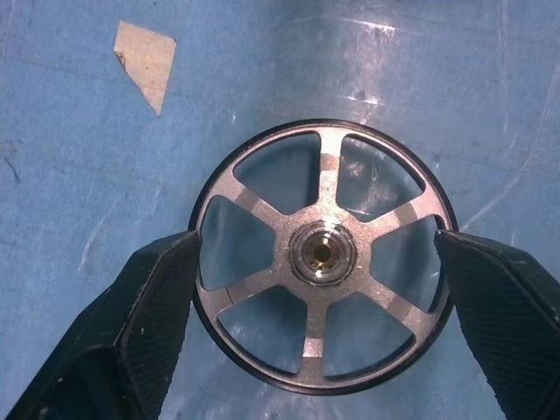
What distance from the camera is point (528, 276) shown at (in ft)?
0.22

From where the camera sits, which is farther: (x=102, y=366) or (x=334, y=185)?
(x=334, y=185)

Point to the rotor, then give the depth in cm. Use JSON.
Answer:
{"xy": [322, 254], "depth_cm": 10.1}

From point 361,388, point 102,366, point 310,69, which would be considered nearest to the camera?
point 102,366

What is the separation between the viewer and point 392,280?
128 mm

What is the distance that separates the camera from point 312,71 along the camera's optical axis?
0.421ft

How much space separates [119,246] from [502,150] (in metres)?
0.15

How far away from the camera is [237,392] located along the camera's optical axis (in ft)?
0.45

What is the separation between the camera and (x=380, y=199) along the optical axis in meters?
0.13

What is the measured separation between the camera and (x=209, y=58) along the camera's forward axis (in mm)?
132

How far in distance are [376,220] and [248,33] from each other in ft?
0.28

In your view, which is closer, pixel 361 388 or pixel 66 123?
pixel 361 388

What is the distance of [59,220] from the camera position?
0.14 meters

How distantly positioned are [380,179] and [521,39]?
7.2cm

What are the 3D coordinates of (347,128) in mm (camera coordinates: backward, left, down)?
(-106, -20, -27)

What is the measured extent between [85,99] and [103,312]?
4.36 inches

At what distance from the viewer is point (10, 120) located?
0.14 metres

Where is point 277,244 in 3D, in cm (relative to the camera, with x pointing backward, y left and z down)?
(-10.2, 0.1, 0.9)
